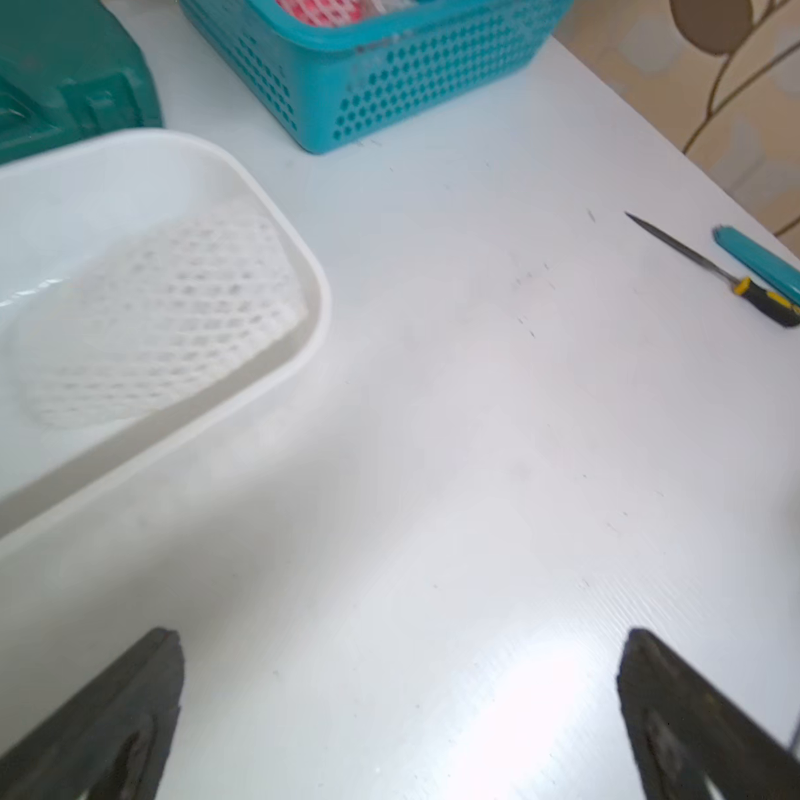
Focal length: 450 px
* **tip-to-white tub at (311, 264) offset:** 4.7 centimetres to the left, 4.1 centimetres up and 17.4 centimetres forward
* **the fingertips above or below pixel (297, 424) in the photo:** below
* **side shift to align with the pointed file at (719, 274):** 28.7 centimetres to the right
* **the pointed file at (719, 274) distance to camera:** 40.4 centimetres
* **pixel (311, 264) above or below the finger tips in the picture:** above
